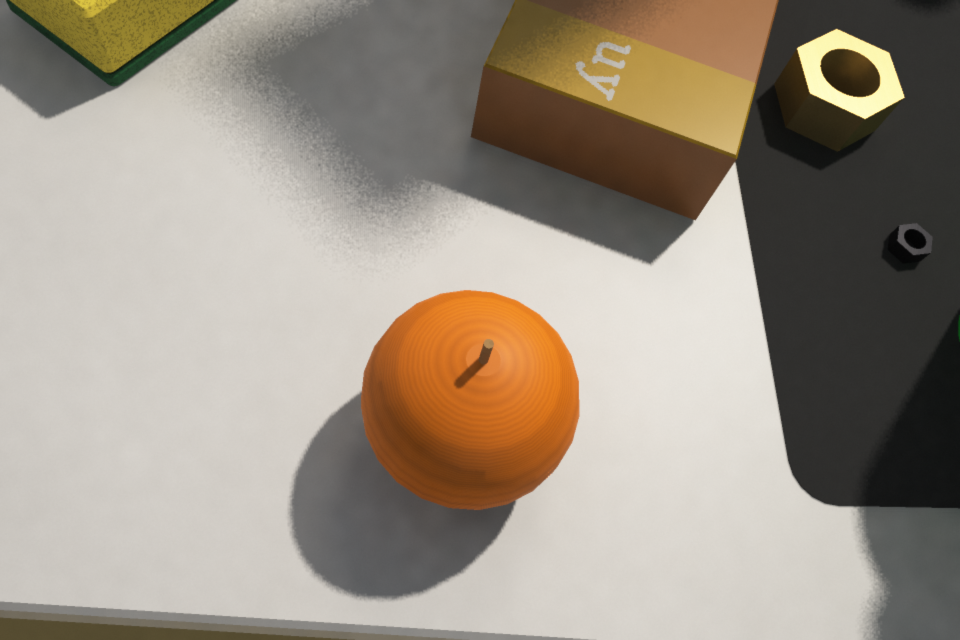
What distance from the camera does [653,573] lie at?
0.803ft

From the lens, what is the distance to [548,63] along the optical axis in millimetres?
274

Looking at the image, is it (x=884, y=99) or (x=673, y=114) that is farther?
(x=884, y=99)

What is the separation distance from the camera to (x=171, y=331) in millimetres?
258

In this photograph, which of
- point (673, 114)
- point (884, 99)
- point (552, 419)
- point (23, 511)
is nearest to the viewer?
point (552, 419)

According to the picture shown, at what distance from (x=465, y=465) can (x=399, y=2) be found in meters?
0.209

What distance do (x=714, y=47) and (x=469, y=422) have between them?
6.68 inches

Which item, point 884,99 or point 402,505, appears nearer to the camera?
point 402,505

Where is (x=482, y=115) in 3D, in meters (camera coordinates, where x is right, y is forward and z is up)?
(0.001, 0.292, 0.073)

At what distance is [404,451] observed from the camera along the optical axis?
208mm

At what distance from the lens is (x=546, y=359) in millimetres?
213

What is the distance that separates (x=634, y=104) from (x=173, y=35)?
17.0 cm

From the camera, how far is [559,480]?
253 millimetres

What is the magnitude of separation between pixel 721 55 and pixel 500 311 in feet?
0.451

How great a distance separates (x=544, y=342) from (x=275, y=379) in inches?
3.59

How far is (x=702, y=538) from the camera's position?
251 mm

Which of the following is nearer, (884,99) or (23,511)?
(23,511)

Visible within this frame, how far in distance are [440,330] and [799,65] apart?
197mm

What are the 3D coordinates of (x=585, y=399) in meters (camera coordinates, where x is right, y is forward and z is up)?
(0.034, 0.266, -0.026)

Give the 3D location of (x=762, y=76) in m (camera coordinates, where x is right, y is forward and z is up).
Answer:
(0.116, 0.337, 0.100)

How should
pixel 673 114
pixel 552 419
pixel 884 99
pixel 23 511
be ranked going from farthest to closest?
pixel 884 99 > pixel 673 114 > pixel 23 511 > pixel 552 419

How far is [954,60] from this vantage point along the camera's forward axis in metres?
0.355

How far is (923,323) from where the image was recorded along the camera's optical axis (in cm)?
29.5
